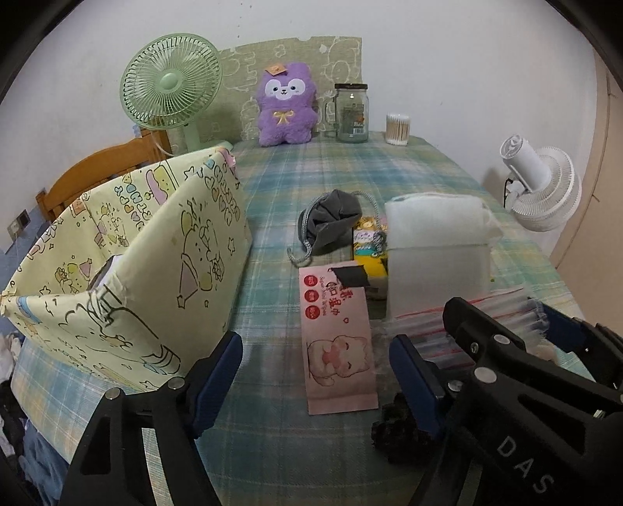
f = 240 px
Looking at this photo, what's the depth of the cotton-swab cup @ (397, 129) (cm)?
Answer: Depth: 44.3 cm.
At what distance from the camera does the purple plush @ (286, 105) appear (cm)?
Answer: 42.8 cm or so.
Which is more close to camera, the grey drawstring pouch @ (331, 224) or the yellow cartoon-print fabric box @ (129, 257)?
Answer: The nearer one is the yellow cartoon-print fabric box.
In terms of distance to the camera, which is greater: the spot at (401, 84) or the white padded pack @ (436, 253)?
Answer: The spot at (401, 84) is the more distant one.
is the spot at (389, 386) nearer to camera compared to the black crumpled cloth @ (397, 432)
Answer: no
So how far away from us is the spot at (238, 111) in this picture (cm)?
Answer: 51.2 cm.
